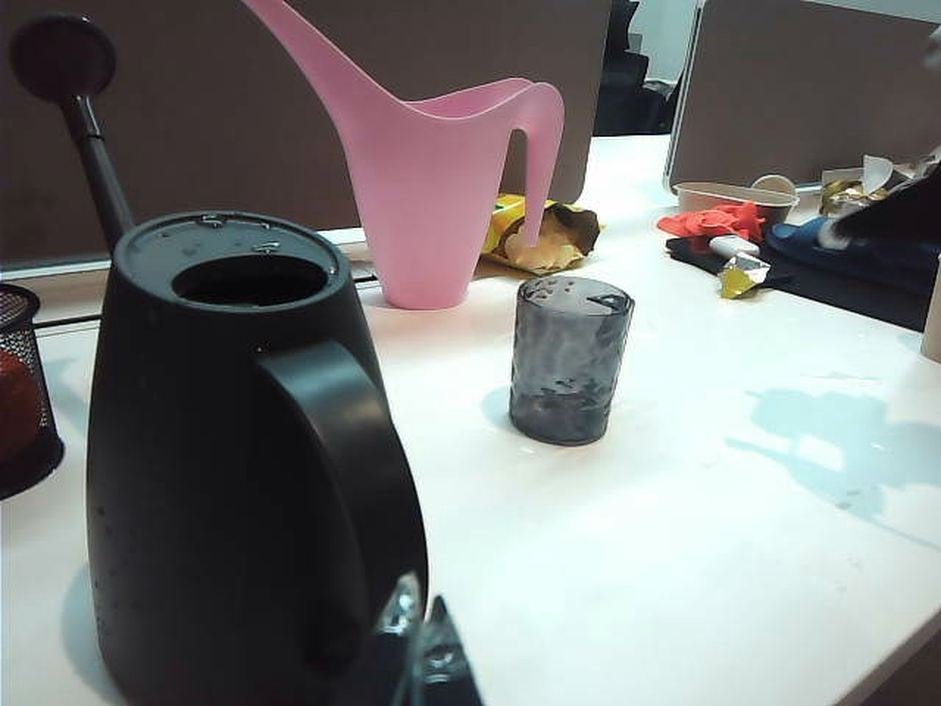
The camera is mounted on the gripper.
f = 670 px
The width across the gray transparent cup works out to 7 centimetres.
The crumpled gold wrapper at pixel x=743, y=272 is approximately 4 centimetres in width.
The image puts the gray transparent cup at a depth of 42 centimetres.
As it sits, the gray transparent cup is 10 centimetres tall.
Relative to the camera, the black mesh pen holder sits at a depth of 38 centimetres.
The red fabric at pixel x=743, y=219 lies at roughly 94 centimetres from the camera.
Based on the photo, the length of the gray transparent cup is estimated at 12 centimetres.
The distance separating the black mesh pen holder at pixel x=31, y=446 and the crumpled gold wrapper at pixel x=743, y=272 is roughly 67 centimetres.
